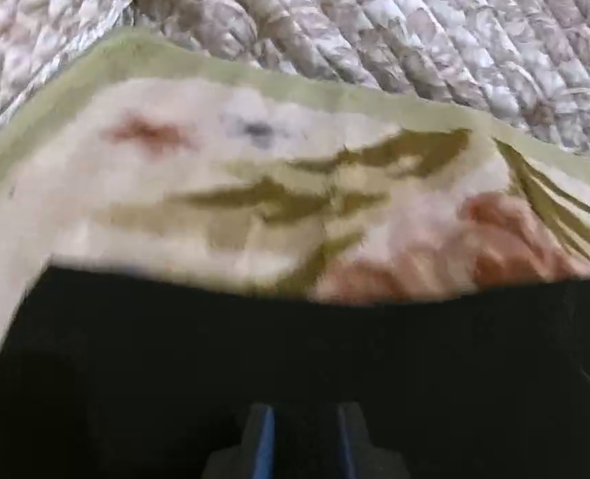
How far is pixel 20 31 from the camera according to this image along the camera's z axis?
23.5cm

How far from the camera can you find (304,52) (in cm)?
40.3

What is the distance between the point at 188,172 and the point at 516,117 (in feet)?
1.25

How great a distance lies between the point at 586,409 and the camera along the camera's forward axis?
14.9 centimetres

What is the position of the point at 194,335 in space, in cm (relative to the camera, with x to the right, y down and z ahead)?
(-3.9, 3.6, 15.6)

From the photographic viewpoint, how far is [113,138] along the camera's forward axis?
9.62 inches

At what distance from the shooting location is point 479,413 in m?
0.15

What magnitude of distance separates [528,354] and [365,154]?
0.592 feet

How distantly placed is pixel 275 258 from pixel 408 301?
0.07m

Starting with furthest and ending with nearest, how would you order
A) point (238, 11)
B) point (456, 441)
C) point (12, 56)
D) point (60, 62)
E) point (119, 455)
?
point (238, 11)
point (60, 62)
point (12, 56)
point (456, 441)
point (119, 455)

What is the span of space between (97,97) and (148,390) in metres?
0.23

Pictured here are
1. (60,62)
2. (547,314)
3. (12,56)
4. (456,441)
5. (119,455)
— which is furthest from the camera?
(60,62)

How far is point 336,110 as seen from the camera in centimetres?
34.9

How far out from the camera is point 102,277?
0.553 feet

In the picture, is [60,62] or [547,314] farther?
[60,62]

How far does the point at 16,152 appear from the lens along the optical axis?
0.21 meters

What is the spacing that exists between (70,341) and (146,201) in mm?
91

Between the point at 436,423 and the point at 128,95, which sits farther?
the point at 128,95

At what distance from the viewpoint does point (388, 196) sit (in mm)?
266

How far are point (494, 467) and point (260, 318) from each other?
11.1 centimetres

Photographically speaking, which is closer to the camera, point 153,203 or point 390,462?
point 390,462

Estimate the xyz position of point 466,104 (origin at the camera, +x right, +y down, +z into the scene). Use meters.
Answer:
(0.186, -0.155, 0.424)

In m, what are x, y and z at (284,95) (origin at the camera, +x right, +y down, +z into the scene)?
(-0.009, -0.126, 0.354)
